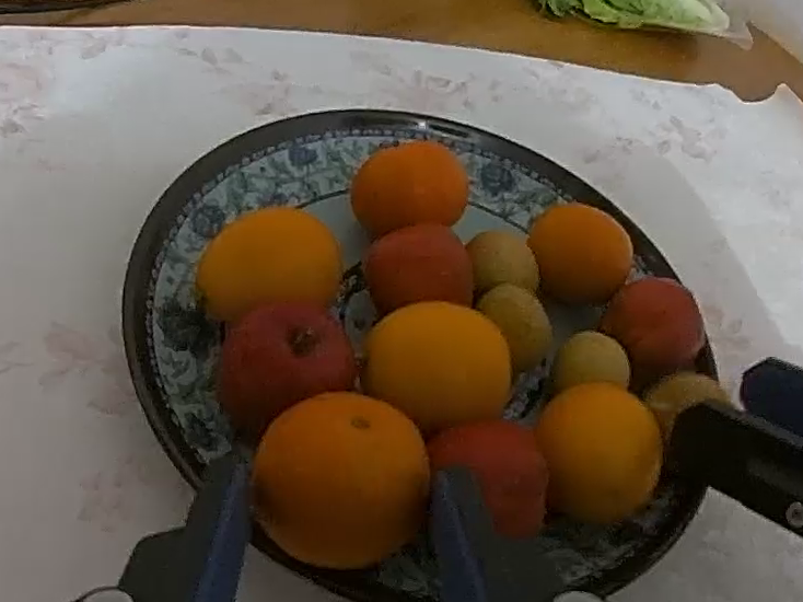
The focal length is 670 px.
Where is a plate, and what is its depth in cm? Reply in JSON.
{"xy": [305, 160], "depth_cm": 22.2}
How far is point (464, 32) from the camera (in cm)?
35.0
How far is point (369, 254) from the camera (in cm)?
18.0
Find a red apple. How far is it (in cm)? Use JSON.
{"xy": [287, 352], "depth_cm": 14.4}
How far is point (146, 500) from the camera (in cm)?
15.0
